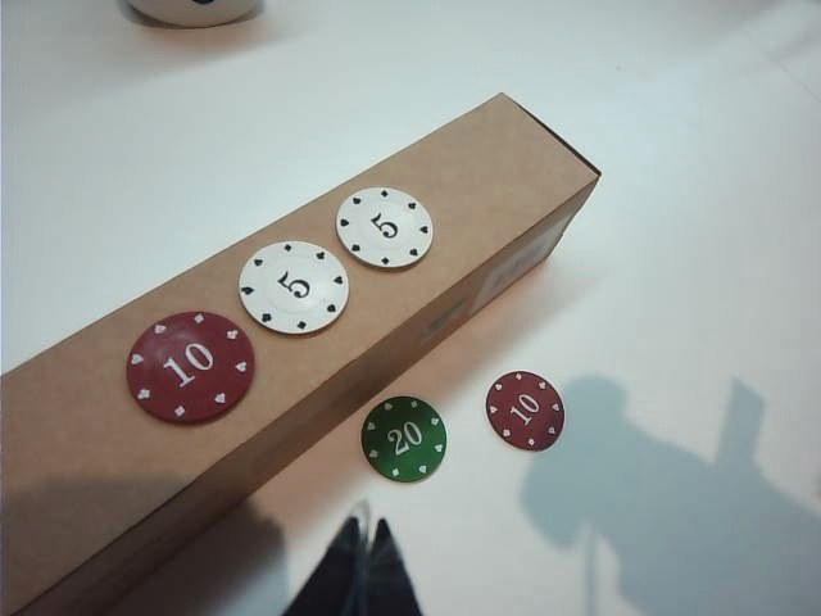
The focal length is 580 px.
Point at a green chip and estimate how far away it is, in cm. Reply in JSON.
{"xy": [403, 430], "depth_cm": 26.3}
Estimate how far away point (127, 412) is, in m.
0.181
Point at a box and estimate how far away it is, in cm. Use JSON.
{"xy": [109, 487], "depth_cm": 17.1}
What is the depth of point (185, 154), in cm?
31.0
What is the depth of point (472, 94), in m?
0.376
